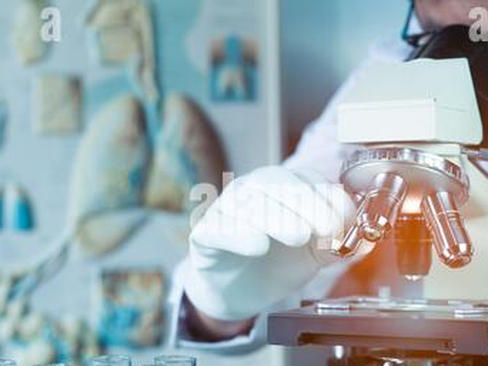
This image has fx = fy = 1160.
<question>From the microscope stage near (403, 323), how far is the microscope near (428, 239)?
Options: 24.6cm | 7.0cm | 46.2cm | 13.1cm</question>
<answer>7.0cm</answer>
